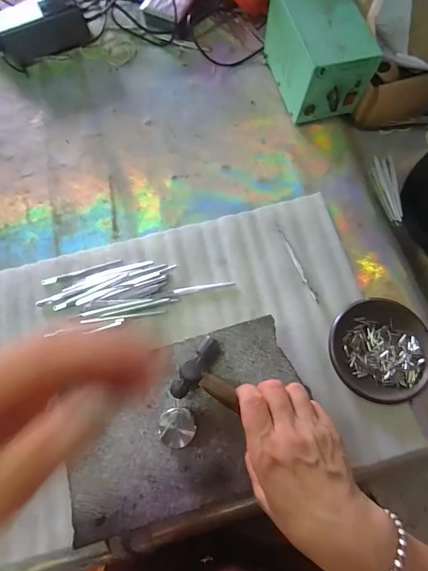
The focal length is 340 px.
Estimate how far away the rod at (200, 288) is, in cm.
43.1
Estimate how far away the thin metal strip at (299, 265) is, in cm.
43.0
